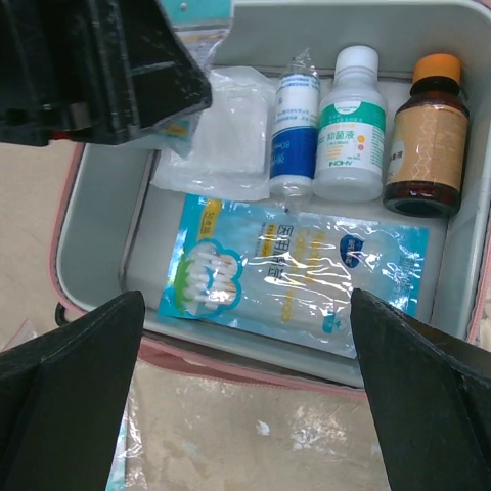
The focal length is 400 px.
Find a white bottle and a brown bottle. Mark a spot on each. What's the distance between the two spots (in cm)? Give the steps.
White bottle: at (353, 112), depth ≈ 25.2 cm
Brown bottle: at (426, 168), depth ≈ 23.4 cm
Difference in the image plane ≈ 5.4 cm
Depth difference = 25.2 - 23.4 = 1.8 cm
Distance = √(difference in the image plane² + depth difference²) = √(5.4² + 1.8²) = 5.7 cm
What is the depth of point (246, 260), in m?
0.286
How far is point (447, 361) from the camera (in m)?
0.080
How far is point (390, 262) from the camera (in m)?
0.267
